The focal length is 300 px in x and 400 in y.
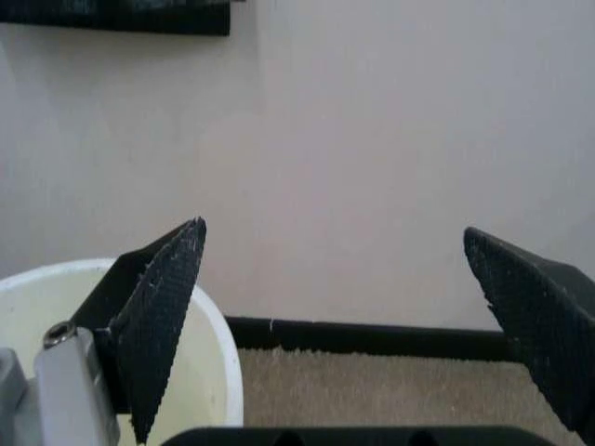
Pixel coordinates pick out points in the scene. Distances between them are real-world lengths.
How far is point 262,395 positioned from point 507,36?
52.9 cm

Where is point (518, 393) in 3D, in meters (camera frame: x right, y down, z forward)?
(0.401, 0.225, 0.533)

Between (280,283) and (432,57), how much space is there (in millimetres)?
348

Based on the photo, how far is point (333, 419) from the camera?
479 millimetres

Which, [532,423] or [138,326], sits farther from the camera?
[532,423]

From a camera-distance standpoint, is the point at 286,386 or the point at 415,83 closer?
the point at 415,83

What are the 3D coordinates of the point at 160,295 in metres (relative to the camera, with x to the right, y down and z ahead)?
(-0.038, 0.015, 0.085)

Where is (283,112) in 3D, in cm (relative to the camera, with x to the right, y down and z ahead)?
(-1.6, -11.9, 42.5)

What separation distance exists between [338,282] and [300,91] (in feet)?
0.823

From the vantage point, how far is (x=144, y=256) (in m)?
0.086

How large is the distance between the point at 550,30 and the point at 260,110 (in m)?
0.384

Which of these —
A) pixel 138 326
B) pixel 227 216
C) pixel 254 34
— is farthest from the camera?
pixel 227 216

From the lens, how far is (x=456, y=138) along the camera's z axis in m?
0.435

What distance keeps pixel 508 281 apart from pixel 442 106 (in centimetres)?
37.7

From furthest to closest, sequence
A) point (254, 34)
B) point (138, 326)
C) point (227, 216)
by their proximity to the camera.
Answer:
point (227, 216), point (254, 34), point (138, 326)

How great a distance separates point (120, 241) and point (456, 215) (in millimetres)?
552

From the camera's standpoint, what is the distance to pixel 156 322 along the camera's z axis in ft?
0.272

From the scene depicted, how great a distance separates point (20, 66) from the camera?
405 millimetres

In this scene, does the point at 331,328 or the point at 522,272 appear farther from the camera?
the point at 331,328

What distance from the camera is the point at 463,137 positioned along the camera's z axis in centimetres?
43.4

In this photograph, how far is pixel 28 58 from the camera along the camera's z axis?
15.79 inches

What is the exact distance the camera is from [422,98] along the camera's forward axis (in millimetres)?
415

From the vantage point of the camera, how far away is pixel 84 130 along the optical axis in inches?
17.19
